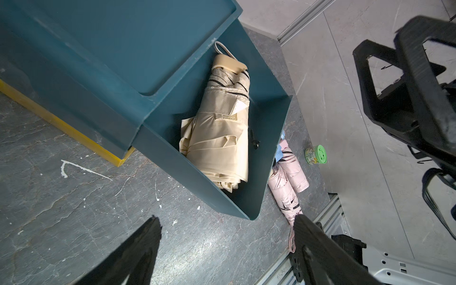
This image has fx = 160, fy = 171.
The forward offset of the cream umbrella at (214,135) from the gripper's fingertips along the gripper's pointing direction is 84 millimetres.
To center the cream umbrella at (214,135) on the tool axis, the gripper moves 13 millimetres to the left and 15 millimetres up.
